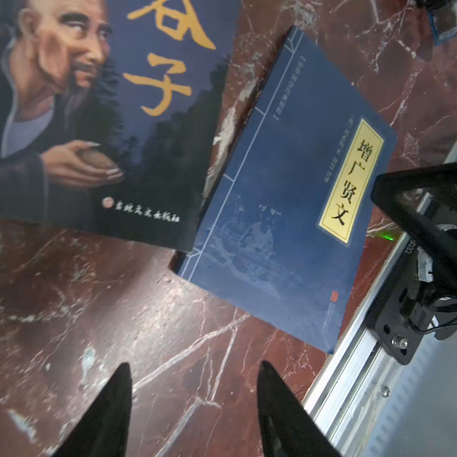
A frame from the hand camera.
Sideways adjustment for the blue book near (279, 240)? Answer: Best guess: 6.2 centimetres right.
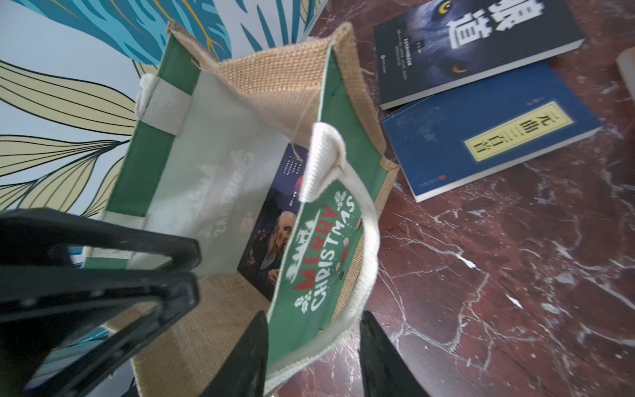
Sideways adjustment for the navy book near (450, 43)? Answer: Best guess: 18.7 centimetres right.
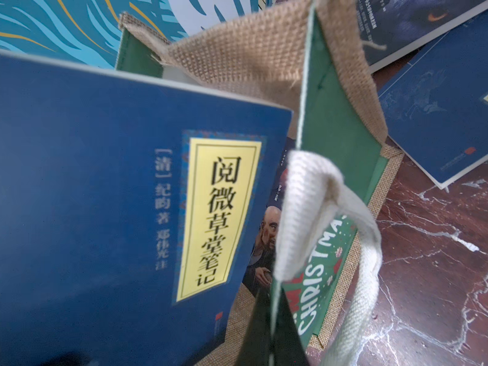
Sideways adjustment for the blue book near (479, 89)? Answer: Best guess: 20.6 centimetres right.
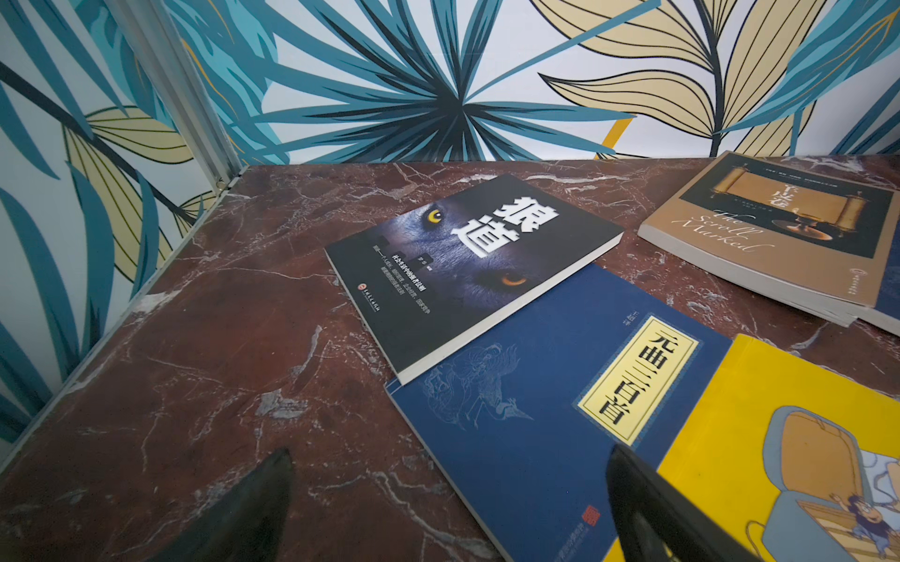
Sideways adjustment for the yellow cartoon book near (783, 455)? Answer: Best guess: 16.9 centimetres right.
